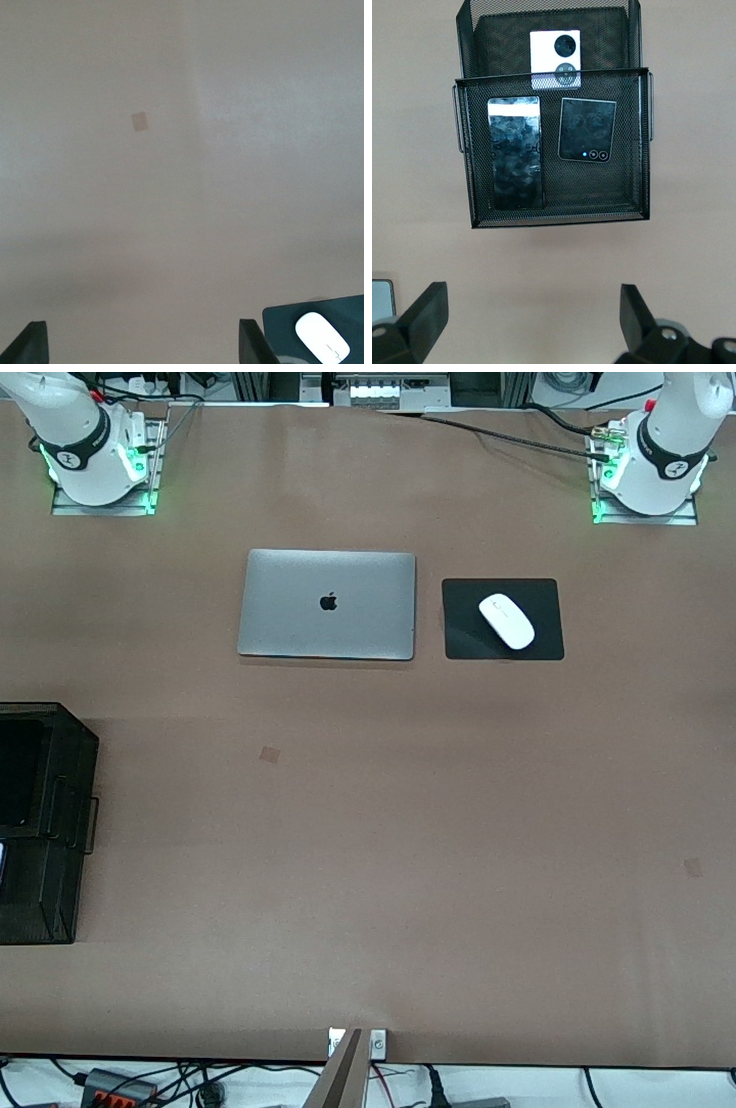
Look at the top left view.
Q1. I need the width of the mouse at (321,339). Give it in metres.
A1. The mouse at (321,339): about 0.058 metres.

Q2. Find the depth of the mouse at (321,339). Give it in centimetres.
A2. 56.3 centimetres or so.

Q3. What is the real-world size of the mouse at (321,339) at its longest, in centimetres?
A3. That's around 10.6 centimetres.

